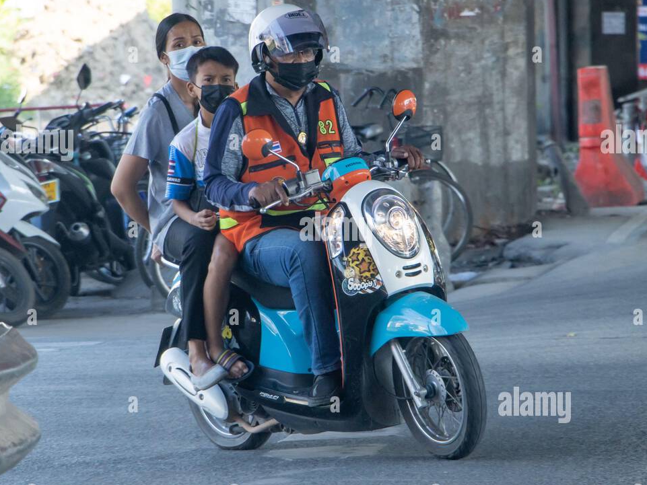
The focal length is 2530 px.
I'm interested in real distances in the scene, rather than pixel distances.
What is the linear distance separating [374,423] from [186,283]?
107cm

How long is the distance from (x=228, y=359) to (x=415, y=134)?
12960mm

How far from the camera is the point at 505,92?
86.6ft

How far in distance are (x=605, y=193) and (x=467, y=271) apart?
5.31 metres

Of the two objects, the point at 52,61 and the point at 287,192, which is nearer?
the point at 287,192

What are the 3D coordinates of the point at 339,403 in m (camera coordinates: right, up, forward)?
(0.07, -0.65, 10.17)

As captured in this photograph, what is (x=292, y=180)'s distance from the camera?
9784 millimetres

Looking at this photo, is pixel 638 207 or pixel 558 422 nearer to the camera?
pixel 558 422

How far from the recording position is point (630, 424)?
11.4 m

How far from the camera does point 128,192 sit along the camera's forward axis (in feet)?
40.2

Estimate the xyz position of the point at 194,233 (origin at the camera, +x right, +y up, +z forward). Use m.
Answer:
(-0.54, 0.04, 10.67)

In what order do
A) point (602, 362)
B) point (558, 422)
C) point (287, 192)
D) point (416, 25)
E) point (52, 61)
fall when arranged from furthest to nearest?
point (52, 61) → point (416, 25) → point (602, 362) → point (558, 422) → point (287, 192)

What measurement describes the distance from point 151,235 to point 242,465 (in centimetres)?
155

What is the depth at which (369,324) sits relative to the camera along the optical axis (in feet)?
33.1

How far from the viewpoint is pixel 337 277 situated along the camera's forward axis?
10.0m

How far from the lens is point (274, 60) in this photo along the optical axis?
411 inches

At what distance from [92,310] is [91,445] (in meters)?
10.4

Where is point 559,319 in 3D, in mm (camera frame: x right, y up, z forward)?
(1615, -524, 17254)

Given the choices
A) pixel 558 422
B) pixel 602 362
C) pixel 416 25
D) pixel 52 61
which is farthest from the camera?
pixel 52 61

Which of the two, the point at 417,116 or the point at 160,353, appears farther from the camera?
the point at 417,116

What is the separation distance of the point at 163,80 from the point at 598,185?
5203 centimetres

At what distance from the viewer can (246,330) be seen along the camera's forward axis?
10.9 metres

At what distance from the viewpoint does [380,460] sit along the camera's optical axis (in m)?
10.7
